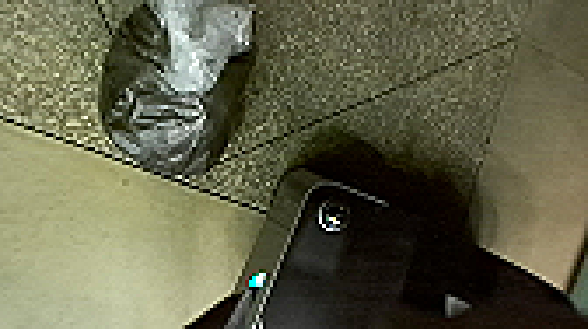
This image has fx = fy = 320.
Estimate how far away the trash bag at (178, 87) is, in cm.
59.0
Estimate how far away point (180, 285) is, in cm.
75.5
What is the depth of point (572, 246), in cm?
103.1
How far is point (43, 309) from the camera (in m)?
0.702
